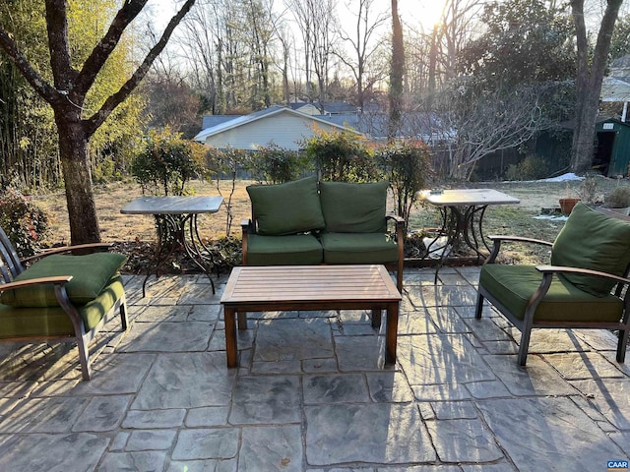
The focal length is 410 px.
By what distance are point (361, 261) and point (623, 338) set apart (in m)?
1.73

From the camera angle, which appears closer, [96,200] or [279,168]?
[279,168]

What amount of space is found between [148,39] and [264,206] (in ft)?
37.7

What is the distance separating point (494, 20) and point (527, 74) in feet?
6.31

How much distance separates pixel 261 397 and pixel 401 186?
109 inches

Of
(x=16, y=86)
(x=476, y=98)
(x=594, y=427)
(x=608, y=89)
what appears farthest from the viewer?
(x=608, y=89)

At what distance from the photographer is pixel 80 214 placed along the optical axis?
3799 millimetres

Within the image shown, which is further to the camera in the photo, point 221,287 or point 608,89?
point 608,89

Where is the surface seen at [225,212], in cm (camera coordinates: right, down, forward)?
(-143, -37, 659)

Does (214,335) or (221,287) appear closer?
(214,335)

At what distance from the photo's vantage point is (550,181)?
10664 millimetres

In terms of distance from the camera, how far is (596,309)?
2346 millimetres

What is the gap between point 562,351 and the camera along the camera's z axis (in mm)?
2559

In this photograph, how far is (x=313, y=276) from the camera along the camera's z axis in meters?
2.69

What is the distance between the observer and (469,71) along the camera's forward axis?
40.8 ft

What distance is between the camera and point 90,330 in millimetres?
2320

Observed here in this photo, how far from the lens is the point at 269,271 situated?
2.79 metres

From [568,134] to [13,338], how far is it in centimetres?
1367

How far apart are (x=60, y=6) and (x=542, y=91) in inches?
472

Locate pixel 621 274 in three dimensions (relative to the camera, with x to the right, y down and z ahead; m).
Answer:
(1.78, 0.23, 2.38)

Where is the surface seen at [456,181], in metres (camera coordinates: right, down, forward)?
(3.56, -1.38, 10.33)

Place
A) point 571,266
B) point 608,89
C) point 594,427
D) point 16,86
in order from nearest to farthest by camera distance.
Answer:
point 594,427 < point 571,266 < point 16,86 < point 608,89

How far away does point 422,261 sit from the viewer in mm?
4074
